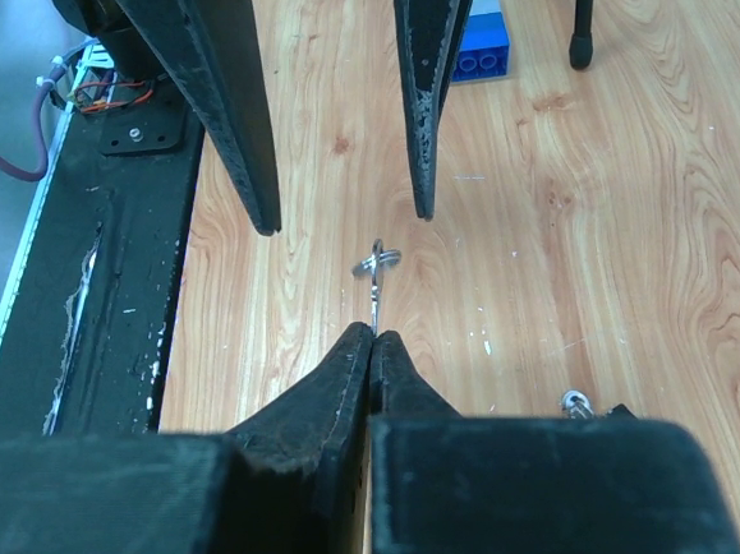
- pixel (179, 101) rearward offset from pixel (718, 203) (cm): 10.5
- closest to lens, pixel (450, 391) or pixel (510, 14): pixel (450, 391)
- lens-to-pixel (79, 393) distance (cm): 37.1
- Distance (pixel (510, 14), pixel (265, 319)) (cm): 34.0
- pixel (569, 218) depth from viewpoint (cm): 37.8
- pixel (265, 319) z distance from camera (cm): 37.7
